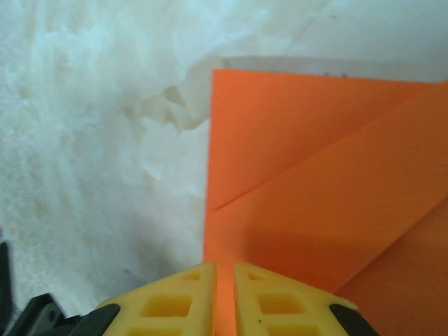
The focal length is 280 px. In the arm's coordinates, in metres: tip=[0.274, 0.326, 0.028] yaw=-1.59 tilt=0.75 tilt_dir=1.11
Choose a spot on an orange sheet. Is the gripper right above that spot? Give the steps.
Orange sheet: at (313, 220)
Going straight down, the gripper lands at: (250, 259)
Gap right in the image ≈ 0.024 m
Gap up in the image ≈ 0.021 m
Image right, in the arm's axes = (cos(yaw), sin(yaw)) = (cos(-1.59), sin(-1.59)) = (-0.019, -1.000)
Image up, in the arm's axes = (-sin(yaw), cos(yaw)) = (1.000, -0.019)
Move = gap right × image right + gap up × image up = 0.024 × (-0.019, -1.000) + 0.021 × (1.000, -0.019) = (0.021, -0.024) m
Target = tip + move = (0.274, 0.326) + (0.021, -0.024) = (0.295, 0.302) m
Distance to move = √(0.021² + (-0.024)²) = 0.032 m
Lined up (within 0.02 m)? 0.032 ≥ 0.02, so no
